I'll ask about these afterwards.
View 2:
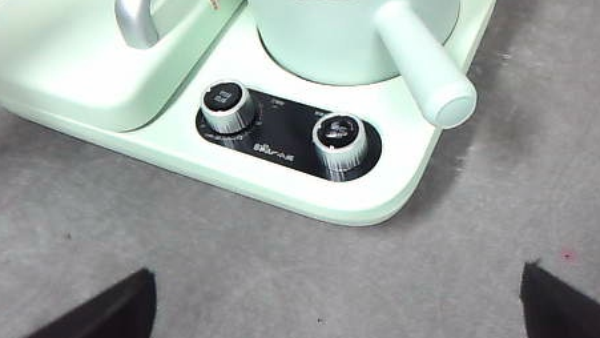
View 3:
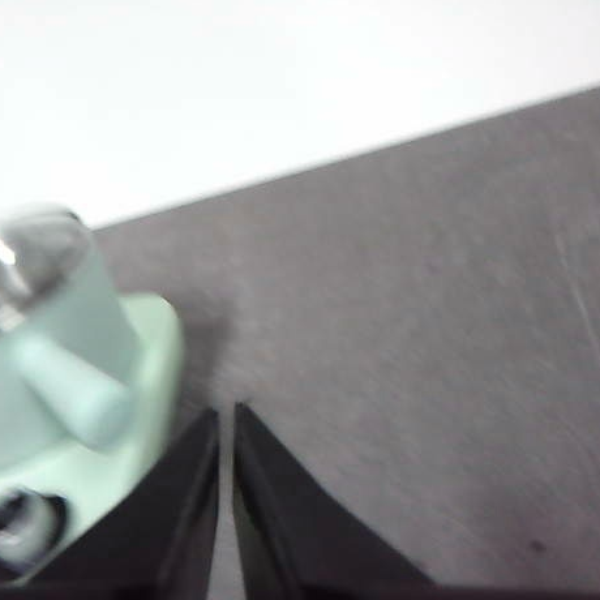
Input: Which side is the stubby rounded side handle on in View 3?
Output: left
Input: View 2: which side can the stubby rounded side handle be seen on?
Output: right
